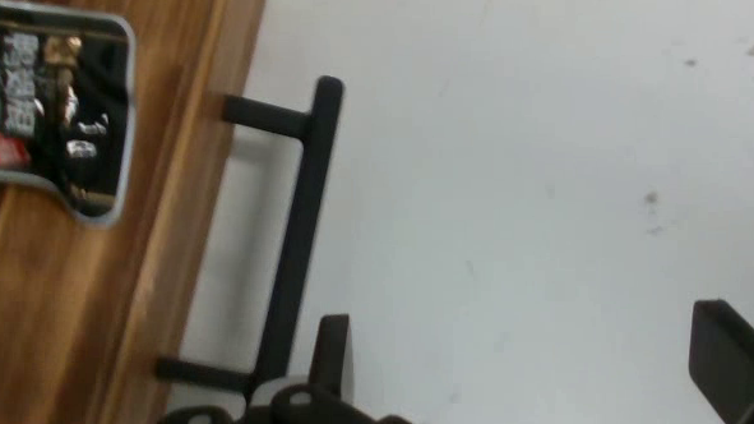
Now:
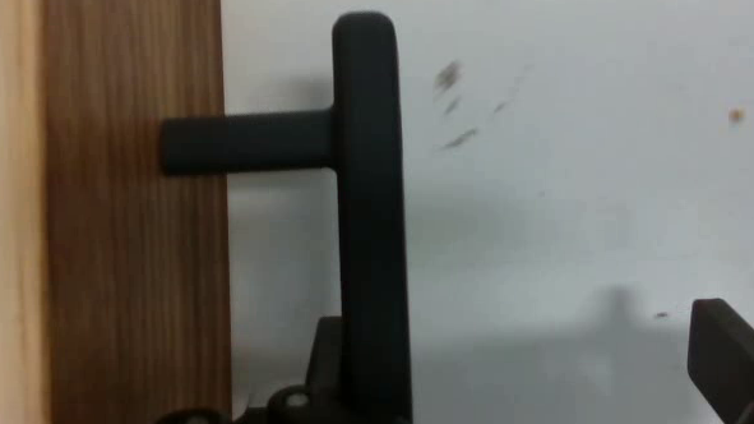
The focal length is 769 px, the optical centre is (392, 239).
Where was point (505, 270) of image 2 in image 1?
[677, 320]
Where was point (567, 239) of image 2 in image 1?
hidden
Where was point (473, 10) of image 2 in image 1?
[676, 189]
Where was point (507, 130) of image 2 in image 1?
[685, 251]
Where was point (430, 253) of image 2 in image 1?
[640, 301]
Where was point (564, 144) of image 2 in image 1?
[712, 266]
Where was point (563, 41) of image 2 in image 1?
[717, 216]
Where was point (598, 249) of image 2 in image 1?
hidden
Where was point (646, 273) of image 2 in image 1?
hidden
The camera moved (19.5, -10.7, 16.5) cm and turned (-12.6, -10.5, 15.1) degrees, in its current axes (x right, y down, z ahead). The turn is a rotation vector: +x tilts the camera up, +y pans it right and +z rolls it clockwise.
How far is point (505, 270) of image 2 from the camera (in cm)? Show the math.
In image 1: (677, 320)
Lens distortion: small
Corrected for the turn = (677, 320) rotated by (12.6, 10.5, -15.1) degrees = (844, 46)
Shift in x = 844 − 505 = 339 px
Pixels from centre = 844 − 392 = 452 px
Depth = (focal length × move right − pixels from centre × move ahead) / shift = (769 × 19.5 − 452 × 16.5) / 339 = (14995.5 − 7458) / 339 = 7537.5 / 339 = 22.2 cm
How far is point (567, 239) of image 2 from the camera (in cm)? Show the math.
In image 1: hidden, so can't triangulate
Depth by eye ≈ 22.6 cm
